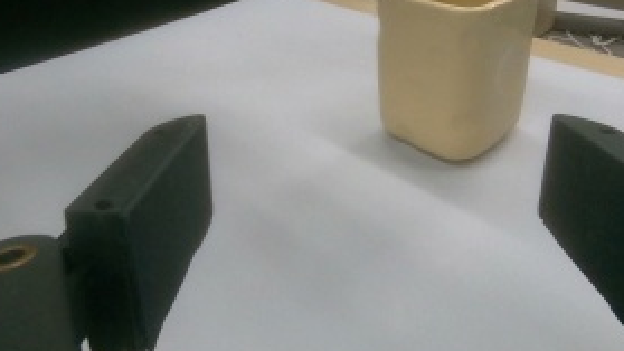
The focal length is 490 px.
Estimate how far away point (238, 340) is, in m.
0.224
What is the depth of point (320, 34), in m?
0.554
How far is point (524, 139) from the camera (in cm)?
34.8
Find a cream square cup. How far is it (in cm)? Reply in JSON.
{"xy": [455, 54], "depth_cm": 28.4}
